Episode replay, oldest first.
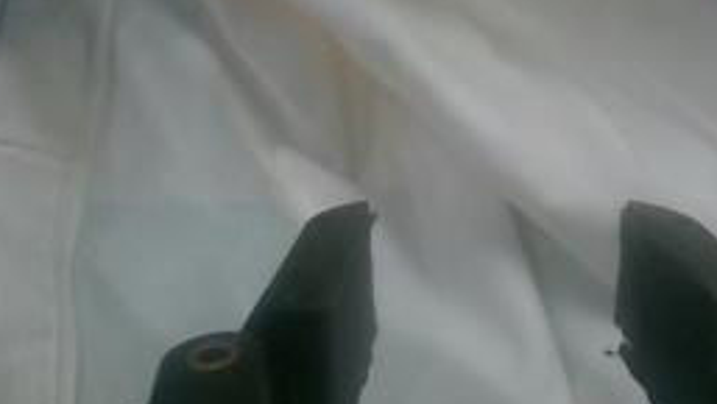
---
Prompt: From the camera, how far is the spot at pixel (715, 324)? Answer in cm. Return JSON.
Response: {"result_cm": 6.7}

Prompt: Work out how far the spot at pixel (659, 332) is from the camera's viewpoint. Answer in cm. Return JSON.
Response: {"result_cm": 7.6}

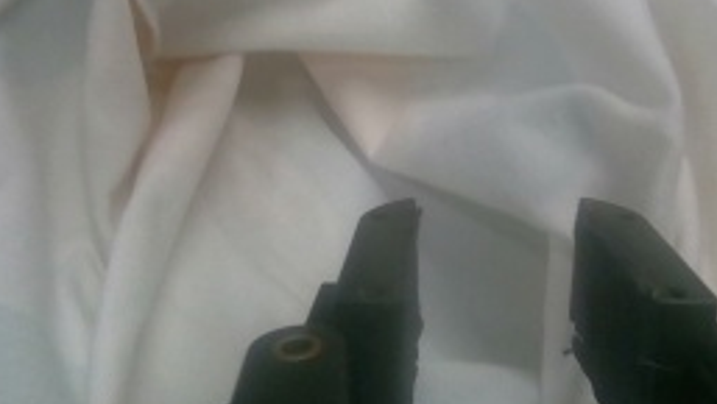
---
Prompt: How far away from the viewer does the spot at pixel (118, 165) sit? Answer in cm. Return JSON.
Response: {"result_cm": 19.3}

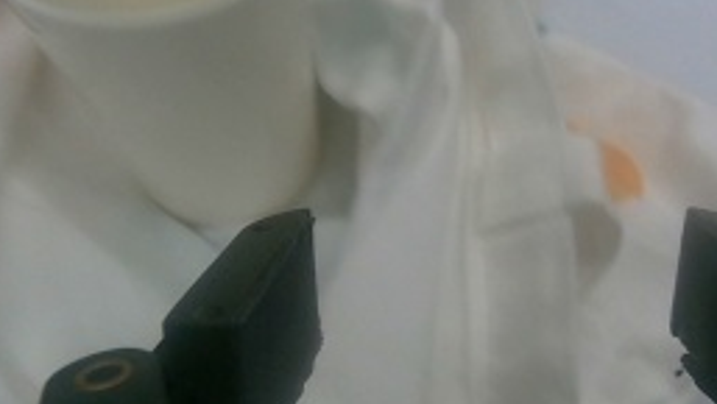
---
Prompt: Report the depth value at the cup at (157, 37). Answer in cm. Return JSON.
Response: {"result_cm": 13.9}

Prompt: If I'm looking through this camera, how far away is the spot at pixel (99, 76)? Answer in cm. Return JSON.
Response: {"result_cm": 15.2}

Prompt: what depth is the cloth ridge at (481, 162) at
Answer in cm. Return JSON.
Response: {"result_cm": 16.3}

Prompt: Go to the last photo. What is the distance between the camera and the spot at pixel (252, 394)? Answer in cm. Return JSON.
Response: {"result_cm": 7.1}

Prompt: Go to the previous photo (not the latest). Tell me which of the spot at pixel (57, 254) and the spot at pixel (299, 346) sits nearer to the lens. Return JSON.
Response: {"result": "spot at pixel (299, 346)"}

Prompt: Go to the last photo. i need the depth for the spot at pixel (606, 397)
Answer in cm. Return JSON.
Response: {"result_cm": 19.1}

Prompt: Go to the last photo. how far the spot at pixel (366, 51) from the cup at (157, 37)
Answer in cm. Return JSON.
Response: {"result_cm": 5.5}

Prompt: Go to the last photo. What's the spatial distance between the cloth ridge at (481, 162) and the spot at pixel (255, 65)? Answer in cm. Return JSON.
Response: {"result_cm": 6.4}

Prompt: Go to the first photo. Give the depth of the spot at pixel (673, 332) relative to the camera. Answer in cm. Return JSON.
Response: {"result_cm": 7.4}

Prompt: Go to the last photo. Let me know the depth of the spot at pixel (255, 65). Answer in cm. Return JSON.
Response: {"result_cm": 16.0}

